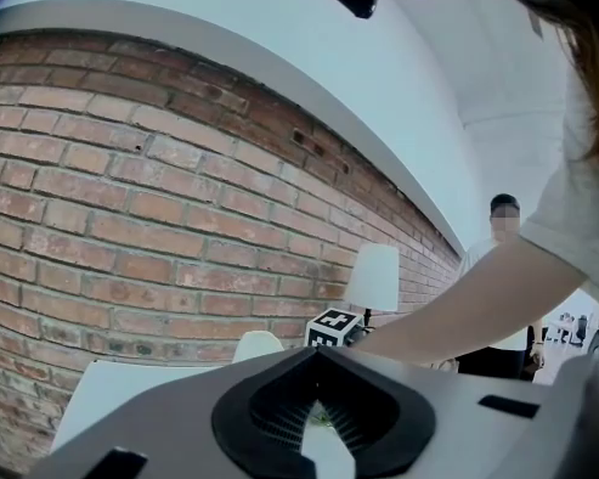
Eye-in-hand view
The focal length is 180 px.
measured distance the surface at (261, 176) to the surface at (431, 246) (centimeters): 117.6
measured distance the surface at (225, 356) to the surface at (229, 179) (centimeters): 41.5
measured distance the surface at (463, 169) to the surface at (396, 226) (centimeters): 107.6
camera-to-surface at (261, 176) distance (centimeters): 44.1
